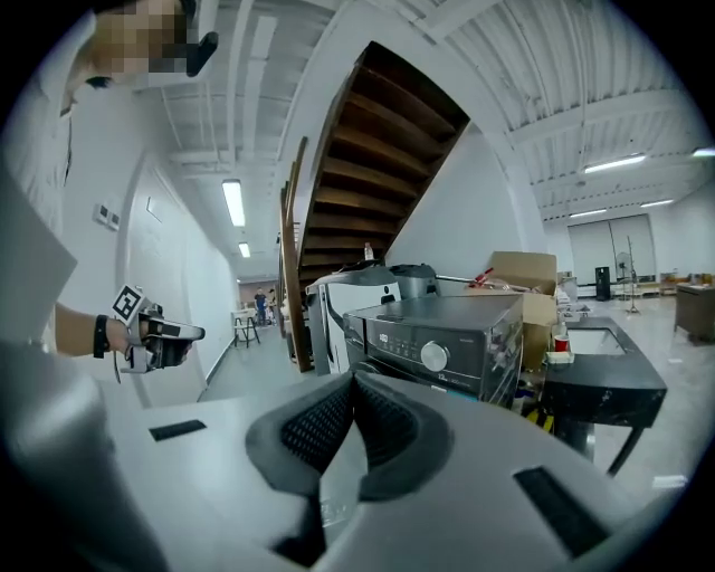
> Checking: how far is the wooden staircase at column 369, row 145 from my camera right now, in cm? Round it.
112 cm
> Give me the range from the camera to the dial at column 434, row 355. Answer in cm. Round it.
33 cm
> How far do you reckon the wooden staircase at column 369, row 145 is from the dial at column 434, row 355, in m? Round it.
1.53 m
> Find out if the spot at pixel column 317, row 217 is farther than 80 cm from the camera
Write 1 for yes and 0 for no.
1
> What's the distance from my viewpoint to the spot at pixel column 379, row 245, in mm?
2235 mm
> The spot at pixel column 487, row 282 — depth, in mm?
913 mm
